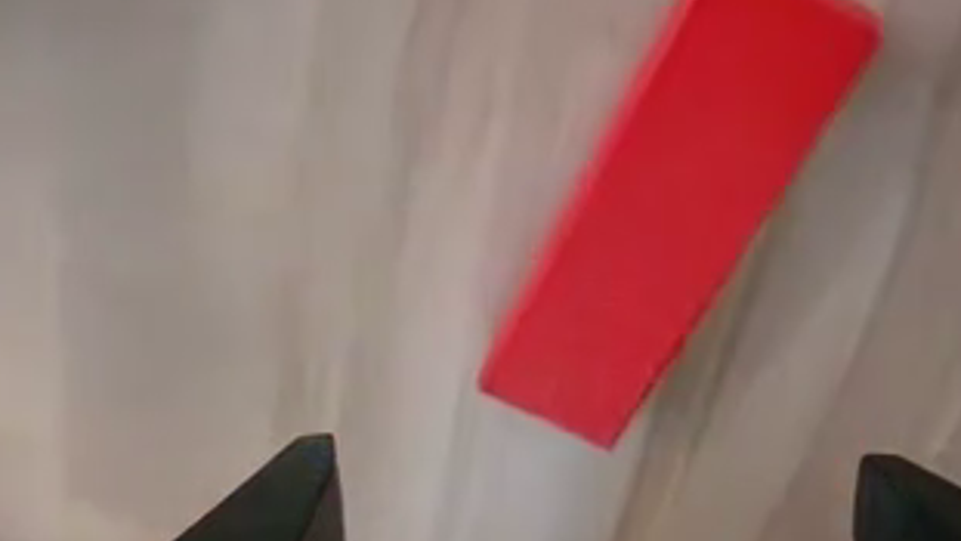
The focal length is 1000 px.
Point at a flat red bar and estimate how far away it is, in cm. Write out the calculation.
Position in the image: (681, 190)
Edge pixels: (597, 155), (750, 242)
Size in the image = sqrt((750 - 597)^2 + (242 - 155)^2) = 176 px
Physical size ≈ 2.8 cm
Depth = focal length * physical size / size in the image = 1000 * 2.8 / 176 = 15.9 cm
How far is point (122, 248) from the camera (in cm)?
18.9
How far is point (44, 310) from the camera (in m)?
0.198
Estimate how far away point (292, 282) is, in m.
0.189
